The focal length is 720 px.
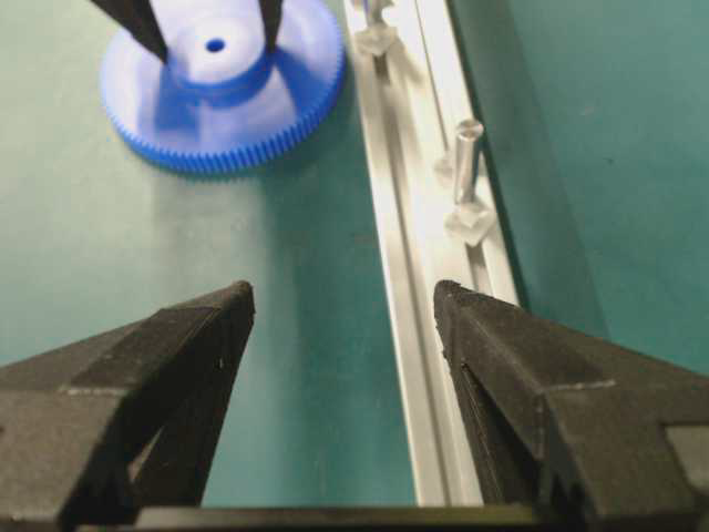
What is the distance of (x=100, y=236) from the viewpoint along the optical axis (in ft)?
1.317

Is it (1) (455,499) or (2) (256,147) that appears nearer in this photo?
(1) (455,499)

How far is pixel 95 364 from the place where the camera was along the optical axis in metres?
0.099

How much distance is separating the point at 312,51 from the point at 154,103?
0.100m

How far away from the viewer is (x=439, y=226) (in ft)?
1.188

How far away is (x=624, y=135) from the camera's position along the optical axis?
0.402 metres

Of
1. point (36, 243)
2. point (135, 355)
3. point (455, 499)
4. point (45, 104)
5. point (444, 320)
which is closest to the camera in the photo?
point (135, 355)

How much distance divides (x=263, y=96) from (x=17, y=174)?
15.4 cm

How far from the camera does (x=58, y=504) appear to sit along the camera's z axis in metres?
0.079

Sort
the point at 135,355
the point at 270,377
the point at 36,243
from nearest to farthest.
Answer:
the point at 135,355
the point at 270,377
the point at 36,243

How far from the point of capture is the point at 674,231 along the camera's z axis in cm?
37.1

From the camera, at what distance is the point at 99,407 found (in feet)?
0.279

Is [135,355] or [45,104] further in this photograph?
[45,104]

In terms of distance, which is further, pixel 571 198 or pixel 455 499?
pixel 571 198

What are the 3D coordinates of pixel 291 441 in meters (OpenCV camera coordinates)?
(-0.027, 0.077, 0.336)

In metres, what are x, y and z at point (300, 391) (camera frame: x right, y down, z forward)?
(-0.024, 0.056, 0.347)

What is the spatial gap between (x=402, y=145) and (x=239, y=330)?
26.6cm

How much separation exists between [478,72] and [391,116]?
0.068 meters

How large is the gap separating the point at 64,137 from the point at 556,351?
1.330 feet

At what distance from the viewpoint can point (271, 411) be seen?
0.344 meters

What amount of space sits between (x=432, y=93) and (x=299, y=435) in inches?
8.02

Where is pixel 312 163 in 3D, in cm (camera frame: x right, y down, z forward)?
(-2.1, -6.4, 41.0)

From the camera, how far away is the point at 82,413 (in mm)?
83
